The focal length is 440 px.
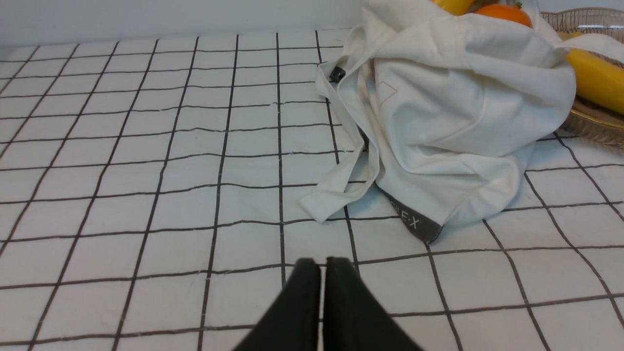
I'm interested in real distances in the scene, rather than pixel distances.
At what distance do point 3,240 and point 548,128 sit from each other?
38.8 cm

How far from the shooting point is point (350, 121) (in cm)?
37.2

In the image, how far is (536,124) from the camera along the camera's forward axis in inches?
12.34

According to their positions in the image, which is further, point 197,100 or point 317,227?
point 197,100

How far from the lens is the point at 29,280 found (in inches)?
10.82

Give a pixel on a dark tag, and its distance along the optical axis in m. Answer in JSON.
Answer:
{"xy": [414, 224], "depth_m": 0.295}

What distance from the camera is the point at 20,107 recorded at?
1.369ft

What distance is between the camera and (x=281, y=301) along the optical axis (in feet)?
0.30

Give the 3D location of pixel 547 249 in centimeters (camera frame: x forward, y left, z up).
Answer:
(29.1, -15.3, -4.5)

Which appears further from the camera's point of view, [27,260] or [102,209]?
[102,209]

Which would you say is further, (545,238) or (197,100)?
(197,100)

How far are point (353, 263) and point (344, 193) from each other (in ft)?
0.19

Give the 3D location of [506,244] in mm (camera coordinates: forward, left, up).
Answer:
(293, -128, -43)

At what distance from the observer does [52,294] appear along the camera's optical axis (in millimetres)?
267

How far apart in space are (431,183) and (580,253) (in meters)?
0.10

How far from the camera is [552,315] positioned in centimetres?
25.6

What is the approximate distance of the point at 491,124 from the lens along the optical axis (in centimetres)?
30.2

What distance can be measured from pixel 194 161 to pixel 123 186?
0.06m
